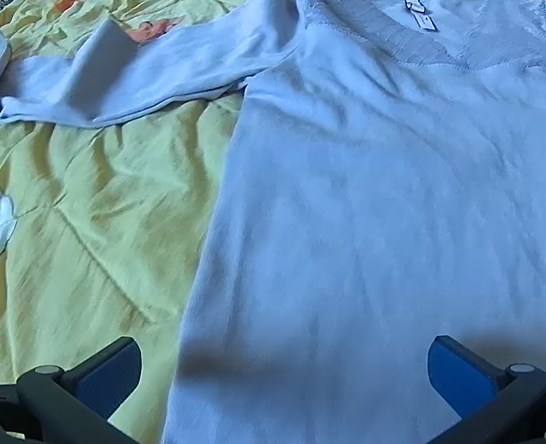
Input: Let me know whether the spot at (87, 219) is farther from the camera than 39 centimeters.
Output: No.
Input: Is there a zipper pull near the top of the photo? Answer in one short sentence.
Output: Yes, there is a zipper pull near the top of the photo.
Input: Which of the spot at (501, 47) and the yellow bedspread at (22, 226) is the camera farther from?
Output: The spot at (501, 47).
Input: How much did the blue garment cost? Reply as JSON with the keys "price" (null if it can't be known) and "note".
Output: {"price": null, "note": "The photo can't show what the garment cost."}
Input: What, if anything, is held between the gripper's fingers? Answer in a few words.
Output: Nothing; the fingers are open.
Input: which of the spot at (3, 370) and the spot at (105, 141) does the camera see from farther away
Output: The spot at (105, 141).
Input: How far is the spot at (508, 28) from me, looking through this camera?
Output: 33.3 centimeters.
